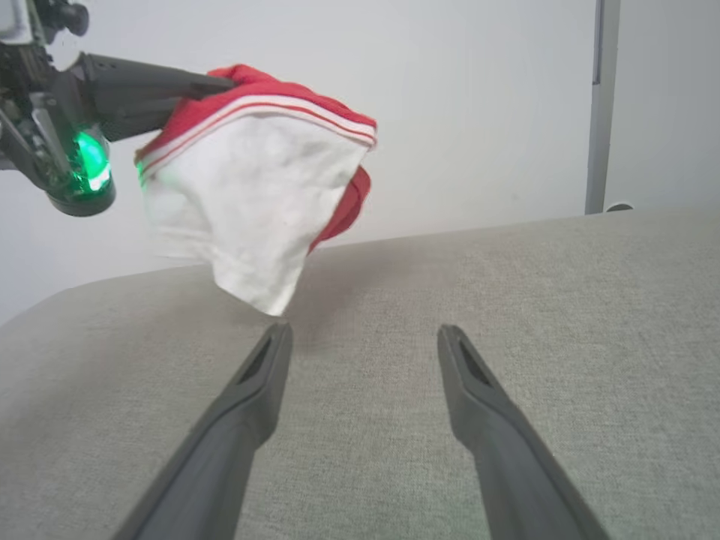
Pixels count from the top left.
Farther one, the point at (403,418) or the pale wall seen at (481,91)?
I think the pale wall seen at (481,91).
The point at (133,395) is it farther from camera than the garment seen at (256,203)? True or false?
true
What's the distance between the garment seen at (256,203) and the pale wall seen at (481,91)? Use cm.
Estimated: 41.0 cm.
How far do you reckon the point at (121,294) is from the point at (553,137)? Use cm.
61.8 cm
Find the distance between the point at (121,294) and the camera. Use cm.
I'd estimate 48.1 cm.
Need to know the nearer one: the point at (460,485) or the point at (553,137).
The nearer one is the point at (460,485).
